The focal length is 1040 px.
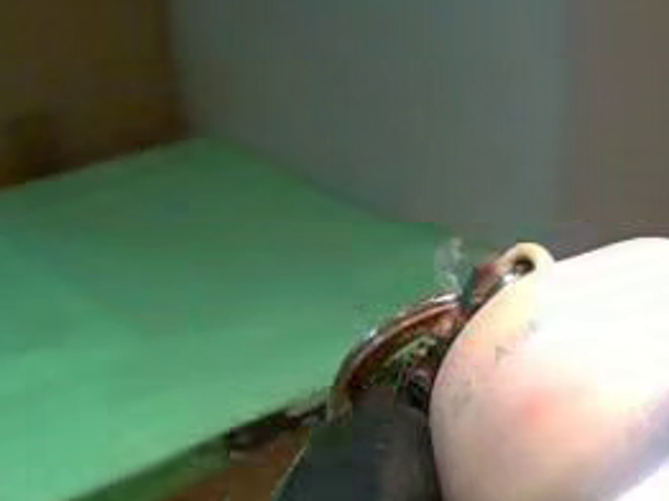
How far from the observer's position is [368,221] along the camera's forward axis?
2.949ft

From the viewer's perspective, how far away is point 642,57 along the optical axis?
768 millimetres

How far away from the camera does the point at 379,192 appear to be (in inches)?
36.25

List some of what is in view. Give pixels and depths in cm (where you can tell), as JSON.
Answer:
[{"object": "metal key ring", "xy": [443, 333]}, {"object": "cream plush keychain", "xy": [619, 474], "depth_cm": 7.6}]

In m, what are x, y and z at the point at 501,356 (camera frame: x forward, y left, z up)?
(0.082, -0.013, -0.008)

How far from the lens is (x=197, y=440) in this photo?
628 mm

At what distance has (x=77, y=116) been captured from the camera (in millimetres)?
1054

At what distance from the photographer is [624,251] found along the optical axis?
0.083m

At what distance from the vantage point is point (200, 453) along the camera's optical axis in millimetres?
643

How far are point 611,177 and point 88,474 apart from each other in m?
0.432

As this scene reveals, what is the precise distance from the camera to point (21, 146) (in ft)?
3.378

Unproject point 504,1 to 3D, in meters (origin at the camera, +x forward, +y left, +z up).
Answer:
(0.785, -0.127, 0.185)
